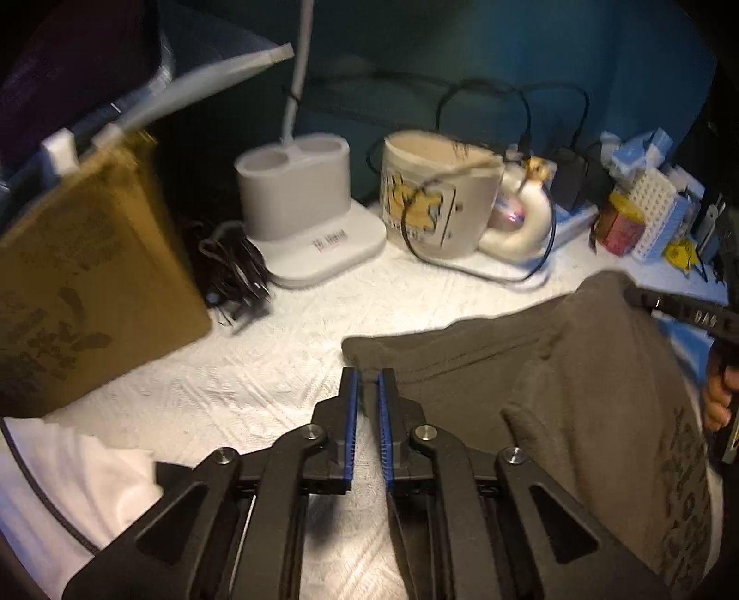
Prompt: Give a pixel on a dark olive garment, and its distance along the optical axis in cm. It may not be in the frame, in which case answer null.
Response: 577,393, 11.4 centimetres

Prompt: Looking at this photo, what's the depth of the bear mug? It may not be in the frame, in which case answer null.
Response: about 18.0 centimetres

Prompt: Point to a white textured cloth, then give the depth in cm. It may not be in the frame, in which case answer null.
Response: 231,383, 14.3 centimetres

